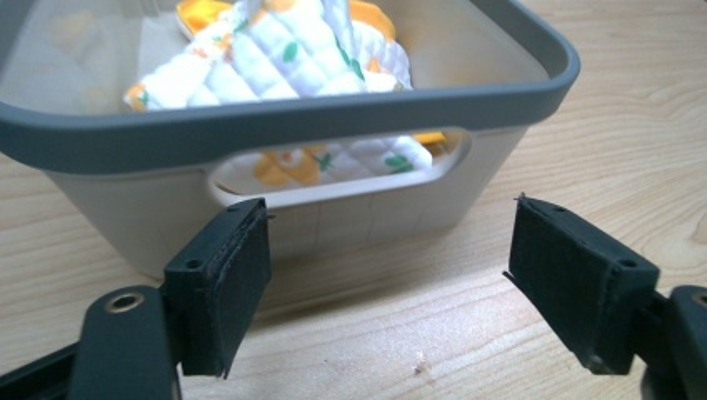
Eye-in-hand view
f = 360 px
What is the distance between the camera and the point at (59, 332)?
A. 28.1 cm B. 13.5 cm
B
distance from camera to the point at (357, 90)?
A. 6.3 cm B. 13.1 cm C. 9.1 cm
B
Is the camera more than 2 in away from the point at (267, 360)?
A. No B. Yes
B
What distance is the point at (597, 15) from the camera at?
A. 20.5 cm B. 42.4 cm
B
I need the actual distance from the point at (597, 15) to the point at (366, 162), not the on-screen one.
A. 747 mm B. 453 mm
B
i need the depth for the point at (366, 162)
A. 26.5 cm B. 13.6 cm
B
